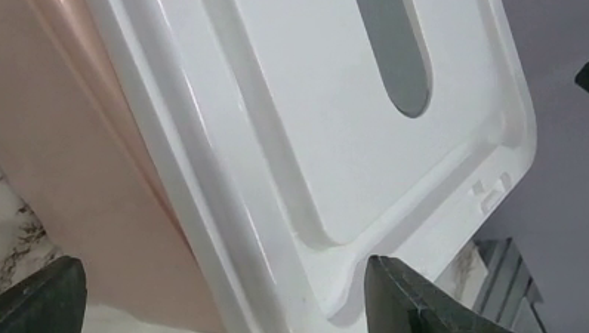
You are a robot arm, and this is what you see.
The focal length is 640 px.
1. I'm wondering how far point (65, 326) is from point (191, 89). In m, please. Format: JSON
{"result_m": 0.070}
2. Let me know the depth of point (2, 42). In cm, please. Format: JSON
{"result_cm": 19.4}
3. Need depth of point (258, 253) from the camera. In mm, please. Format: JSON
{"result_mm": 180}
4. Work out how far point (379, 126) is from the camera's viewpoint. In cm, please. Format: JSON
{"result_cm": 22.8}
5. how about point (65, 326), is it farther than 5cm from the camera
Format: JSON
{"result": true}
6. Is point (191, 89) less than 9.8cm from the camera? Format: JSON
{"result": false}
